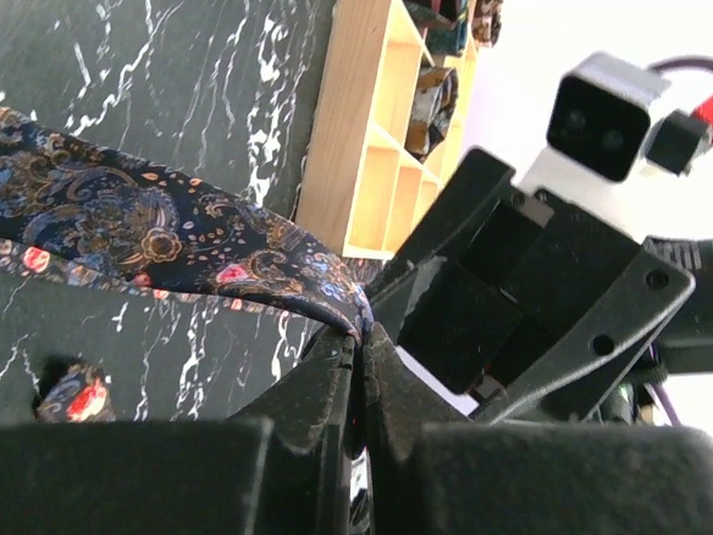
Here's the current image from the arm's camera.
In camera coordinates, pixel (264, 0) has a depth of thirty-five centimetres.
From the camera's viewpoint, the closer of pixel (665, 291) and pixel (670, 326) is pixel (665, 291).
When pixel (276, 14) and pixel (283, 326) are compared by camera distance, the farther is pixel (283, 326).
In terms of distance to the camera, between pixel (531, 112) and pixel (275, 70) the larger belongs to pixel (531, 112).
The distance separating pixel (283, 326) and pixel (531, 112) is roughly sixty-two centimetres.
